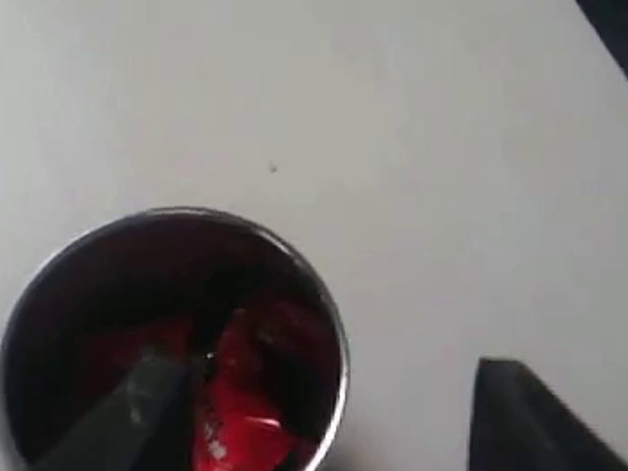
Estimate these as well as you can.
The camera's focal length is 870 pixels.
How far does pixel <328, 331> lie from the point of view of this shot, in centimetres?
=> Approx. 18.1 cm.
Would you say pixel <609, 397> or pixel <66, 290> is farther from the camera?
=> Pixel <609, 397>.
What's the camera depth reading for pixel <22, 96>, in centimetres?
=> Approx. 27.2 cm.
Checking: how far is pixel <178, 326> from my camera right now, in centimetres?
=> Approx. 22.0 cm.
Camera distance of pixel <264, 439>, in centimetres?
=> Approx. 20.4 cm.
I'd like the distance from the camera to pixel <228, 447>. Report lengths in centimetres.
=> Approx. 20.2 cm.
